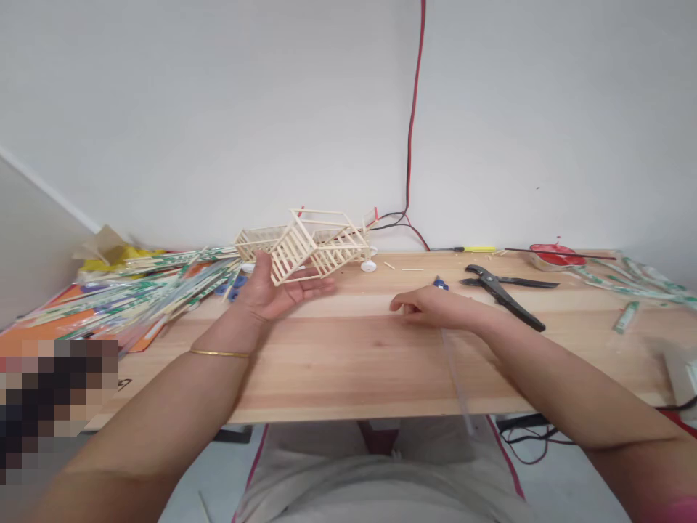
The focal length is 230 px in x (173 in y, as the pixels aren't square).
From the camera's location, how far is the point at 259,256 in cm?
30.6

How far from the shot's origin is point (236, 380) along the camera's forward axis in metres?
0.279

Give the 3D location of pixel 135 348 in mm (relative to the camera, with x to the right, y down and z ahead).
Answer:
(-308, 169, 360)

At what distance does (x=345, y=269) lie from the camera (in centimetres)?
49.6

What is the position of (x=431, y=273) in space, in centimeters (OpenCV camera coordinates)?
(17.5, 3.3, 47.0)

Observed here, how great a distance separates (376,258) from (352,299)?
15.8cm

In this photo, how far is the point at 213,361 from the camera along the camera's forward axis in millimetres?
274

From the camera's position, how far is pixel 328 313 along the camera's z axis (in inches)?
15.35

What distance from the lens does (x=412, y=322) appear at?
34.0 cm

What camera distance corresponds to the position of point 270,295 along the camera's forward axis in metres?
0.328

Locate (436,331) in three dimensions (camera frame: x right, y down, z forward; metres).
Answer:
(0.136, 0.143, 0.344)

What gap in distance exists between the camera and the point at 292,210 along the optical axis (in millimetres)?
260

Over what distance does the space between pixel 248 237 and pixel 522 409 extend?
0.566 m

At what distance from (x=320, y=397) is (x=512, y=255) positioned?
21.33 inches

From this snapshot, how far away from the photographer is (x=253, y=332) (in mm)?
314
